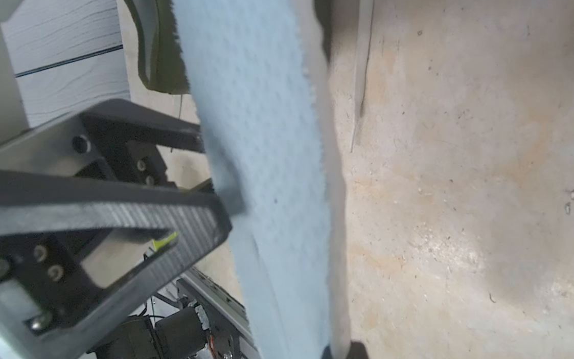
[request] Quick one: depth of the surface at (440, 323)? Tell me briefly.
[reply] It's about 22.0 cm away.
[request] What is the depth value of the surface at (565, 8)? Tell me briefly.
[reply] It's roughly 12.7 cm from the lens.
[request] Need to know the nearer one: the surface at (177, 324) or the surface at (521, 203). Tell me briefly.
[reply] The surface at (521, 203) is in front.
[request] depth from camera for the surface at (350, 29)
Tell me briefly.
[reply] I'd say 23.0 cm.
